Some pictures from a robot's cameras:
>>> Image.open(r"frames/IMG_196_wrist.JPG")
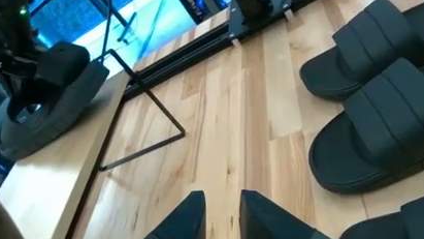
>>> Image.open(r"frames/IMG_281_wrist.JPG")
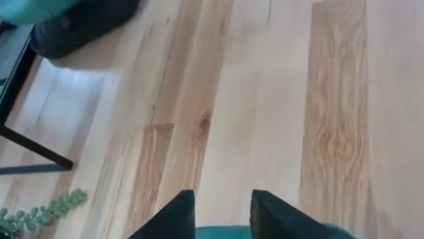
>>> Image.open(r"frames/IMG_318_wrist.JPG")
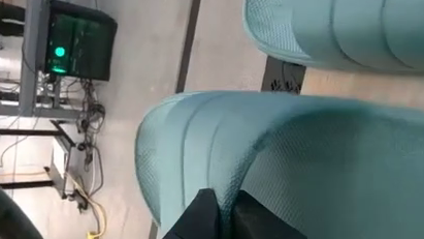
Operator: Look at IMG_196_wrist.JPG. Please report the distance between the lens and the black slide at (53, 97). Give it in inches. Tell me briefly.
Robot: Around 16.6 in.
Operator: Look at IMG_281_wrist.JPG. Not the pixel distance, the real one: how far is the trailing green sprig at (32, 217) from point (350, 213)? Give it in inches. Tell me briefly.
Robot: That's roughly 12.8 in.
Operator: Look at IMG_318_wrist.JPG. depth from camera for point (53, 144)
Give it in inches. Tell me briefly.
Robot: Looks like 123.2 in.
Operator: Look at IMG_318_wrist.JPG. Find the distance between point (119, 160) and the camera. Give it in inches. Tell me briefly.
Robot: Approximately 97.4 in.
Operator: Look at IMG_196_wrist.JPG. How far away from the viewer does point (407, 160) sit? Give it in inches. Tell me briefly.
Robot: Close to 11.3 in.
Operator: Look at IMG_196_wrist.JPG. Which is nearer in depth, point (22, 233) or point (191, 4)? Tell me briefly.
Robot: Pretty sure it's point (22, 233).
